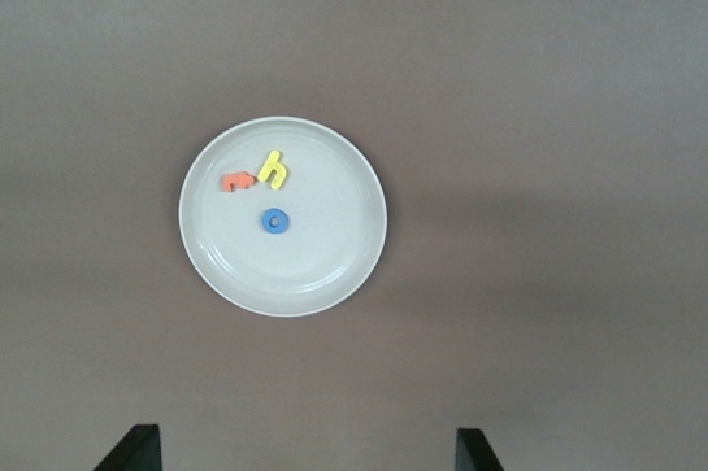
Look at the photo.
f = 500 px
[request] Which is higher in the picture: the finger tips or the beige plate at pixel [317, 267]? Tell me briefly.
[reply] The beige plate at pixel [317, 267] is higher in the picture.
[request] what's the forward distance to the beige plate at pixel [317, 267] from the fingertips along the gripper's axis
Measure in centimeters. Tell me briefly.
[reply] About 36.2 cm.
